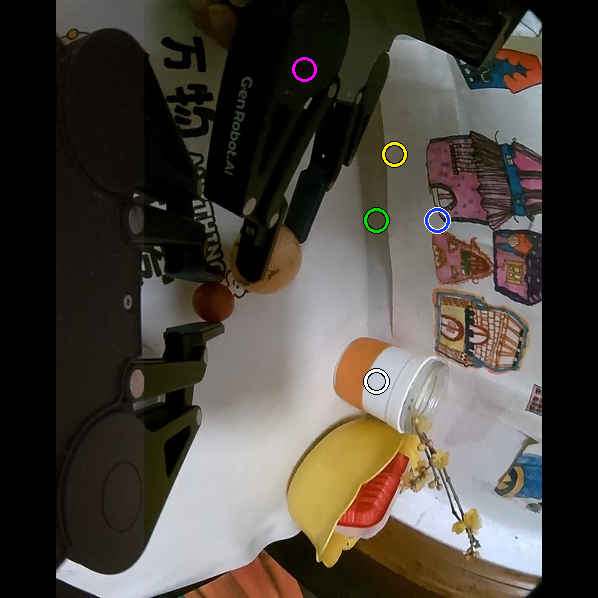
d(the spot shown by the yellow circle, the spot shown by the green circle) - 7.5 centimeters
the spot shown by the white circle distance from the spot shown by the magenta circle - 25.3 centimeters
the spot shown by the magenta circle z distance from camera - 6.5 centimeters
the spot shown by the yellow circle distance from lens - 20.8 centimeters
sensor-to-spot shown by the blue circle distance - 20.3 centimeters
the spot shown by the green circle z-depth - 26.6 centimeters
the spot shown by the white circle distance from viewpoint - 25.1 centimeters
